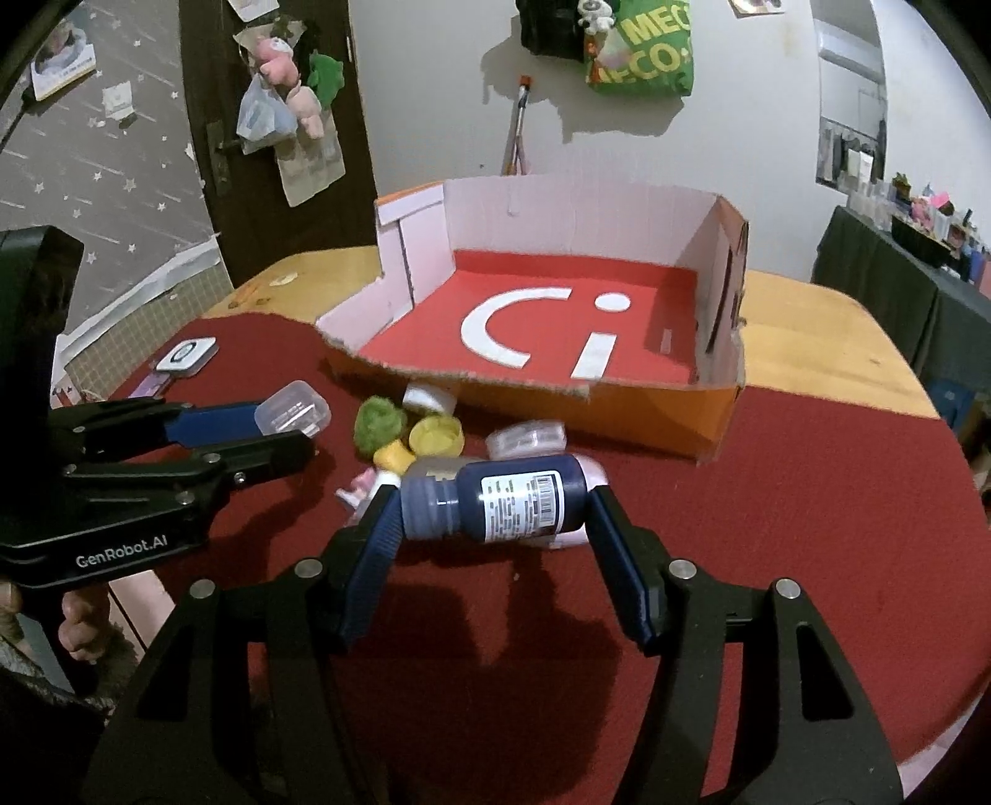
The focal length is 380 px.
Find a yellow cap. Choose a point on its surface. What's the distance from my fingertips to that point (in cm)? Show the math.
Where the fingertips would meet: at (495, 500), depth ≈ 12.9 cm
Yellow cap: at (436, 433), depth ≈ 20.2 cm
Ahead = object depth − fingertip depth = 20.2 − 12.9 = 7.3 cm
Right of the fingertips ≈ -3.1 cm
Down from the fingertips ≈ -1.6 cm
Distance = √(ahead² + right² + down²) = √(7.3² + (-3.1)² + (-1.6)²) = 8.1 cm
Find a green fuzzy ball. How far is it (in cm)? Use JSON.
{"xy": [379, 426], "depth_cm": 20.1}
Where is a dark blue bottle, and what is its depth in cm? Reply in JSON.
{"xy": [495, 504], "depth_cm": 10.8}
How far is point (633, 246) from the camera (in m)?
0.30
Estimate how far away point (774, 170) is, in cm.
81.5
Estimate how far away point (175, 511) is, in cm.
7.0
